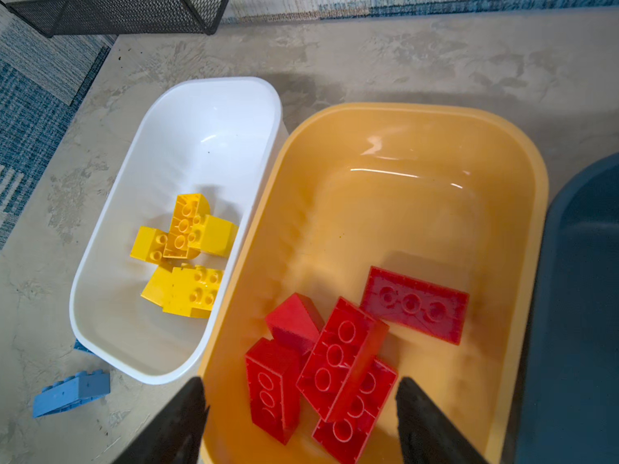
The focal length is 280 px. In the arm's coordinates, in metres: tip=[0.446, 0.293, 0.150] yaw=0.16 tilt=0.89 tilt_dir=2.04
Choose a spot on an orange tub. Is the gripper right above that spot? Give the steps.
Orange tub: at (407, 188)
Going straight down, the gripper lands at: (350, 382)
Offset right in the image ≈ 0.051 m
Offset up in the image ≈ 0.138 m
Image right, in the arm's axes = (cos(yaw), sin(yaw)) = (cos(0.16), sin(0.16)) = (0.987, 0.159)
Image up, in the arm's axes = (-sin(yaw), cos(yaw)) = (-0.159, 0.987)
Move = offset right · image right + offset up · image up = 0.051 · (0.987, 0.159) + 0.138 · (-0.159, 0.987) = (0.028, 0.144) m
Goal = tip + move = (0.446, 0.293) + (0.028, 0.144) = (0.474, 0.437) m
Distance to move = √(0.028² + 0.144²) = 0.147 m
Lined up (within 0.02 m)? 0.147 ≥ 0.02, so no
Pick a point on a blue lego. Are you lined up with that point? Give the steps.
Blue lego: at (82, 387)
Going straight down, the gripper lands at: (350, 382)
Offset right in the image ≈ -0.264 m
Offset up in the image ≈ -0.014 m
Image right, in the arm's axes = (cos(yaw), sin(yaw)) = (cos(0.16), sin(0.16)) = (0.987, 0.159)
Image up, in the arm's axes = (-sin(yaw), cos(yaw)) = (-0.159, 0.987)
Move = offset right · image right + offset up · image up = -0.264 · (0.987, 0.159) + (-0.014) · (-0.159, 0.987) = (-0.258, -0.056) m
Goal = tip + move = (0.446, 0.293) + (-0.258, -0.056) = (0.188, 0.237) m
Distance to move = √((-0.258)² + (-0.056)²) = 0.264 m
Lined up (within 0.02 m)? 0.264 ≥ 0.02, so no
